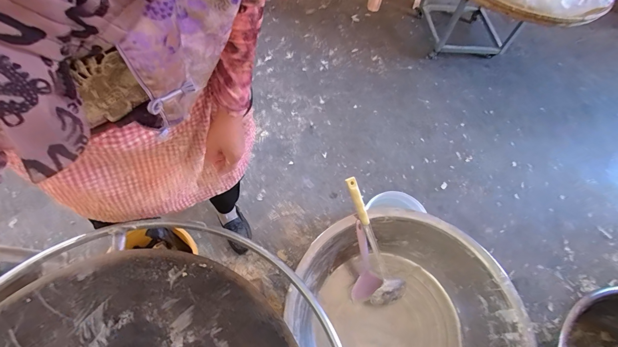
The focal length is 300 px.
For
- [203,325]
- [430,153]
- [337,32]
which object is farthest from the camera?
[337,32]

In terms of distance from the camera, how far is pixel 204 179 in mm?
734

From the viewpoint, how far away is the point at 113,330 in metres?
0.47

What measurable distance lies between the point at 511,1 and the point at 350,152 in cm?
88.4

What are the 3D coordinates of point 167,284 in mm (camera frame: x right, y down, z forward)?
(-242, 190, 507)

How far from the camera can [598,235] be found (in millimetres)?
1156

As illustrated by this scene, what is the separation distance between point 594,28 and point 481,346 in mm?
1794

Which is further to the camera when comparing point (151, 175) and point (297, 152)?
point (297, 152)

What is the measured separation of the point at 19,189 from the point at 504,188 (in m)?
1.94

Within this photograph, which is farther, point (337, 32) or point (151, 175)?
point (337, 32)

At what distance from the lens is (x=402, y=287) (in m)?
0.77

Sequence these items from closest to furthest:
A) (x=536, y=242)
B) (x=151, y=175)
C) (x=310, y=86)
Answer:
(x=151, y=175) < (x=536, y=242) < (x=310, y=86)

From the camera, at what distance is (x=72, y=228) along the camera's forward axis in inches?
43.69

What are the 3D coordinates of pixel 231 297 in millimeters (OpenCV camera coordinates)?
(-131, 210, 504)

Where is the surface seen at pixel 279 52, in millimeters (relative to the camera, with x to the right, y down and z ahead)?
(-163, -684, 1673)

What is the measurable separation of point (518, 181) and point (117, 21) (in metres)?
1.50

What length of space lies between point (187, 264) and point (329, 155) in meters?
0.90

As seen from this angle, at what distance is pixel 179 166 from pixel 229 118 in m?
0.21

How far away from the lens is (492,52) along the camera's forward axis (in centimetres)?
163.9

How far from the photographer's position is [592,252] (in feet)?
3.69

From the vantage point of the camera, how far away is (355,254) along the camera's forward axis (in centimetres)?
87.3

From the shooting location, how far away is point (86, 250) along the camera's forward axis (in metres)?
1.06

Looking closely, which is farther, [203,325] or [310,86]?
[310,86]
